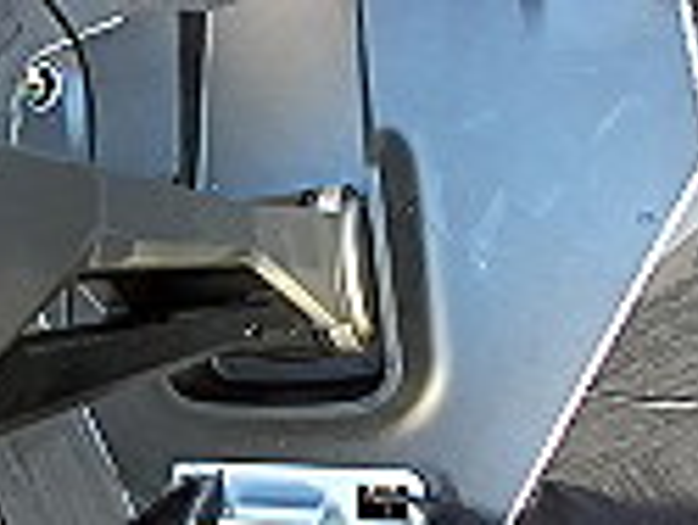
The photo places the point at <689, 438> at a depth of 615 mm.
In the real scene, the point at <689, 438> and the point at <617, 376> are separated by 100 mm, point to point.
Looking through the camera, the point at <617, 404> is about 630 mm away.
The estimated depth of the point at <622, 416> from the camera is 628 mm.
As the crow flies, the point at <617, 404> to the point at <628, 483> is 95 mm.
